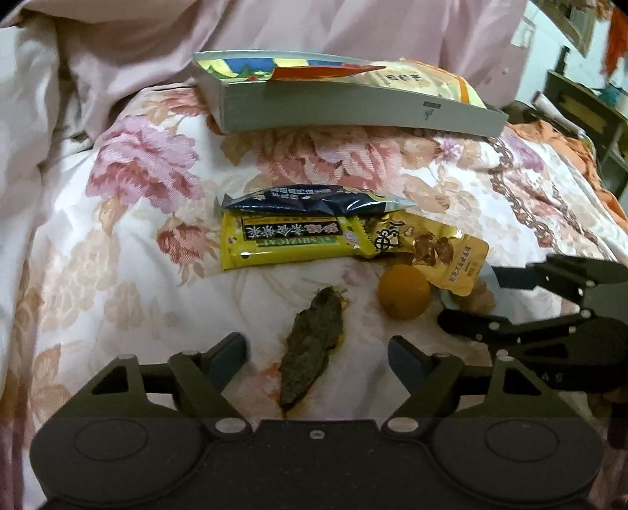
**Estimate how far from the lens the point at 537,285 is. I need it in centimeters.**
18.6 cm.

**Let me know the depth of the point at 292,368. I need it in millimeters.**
144 mm.

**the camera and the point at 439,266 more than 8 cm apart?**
Yes.

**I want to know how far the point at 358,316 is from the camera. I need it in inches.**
7.2 in.

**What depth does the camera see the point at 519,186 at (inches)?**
14.3 in.

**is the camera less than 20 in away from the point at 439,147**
Yes.

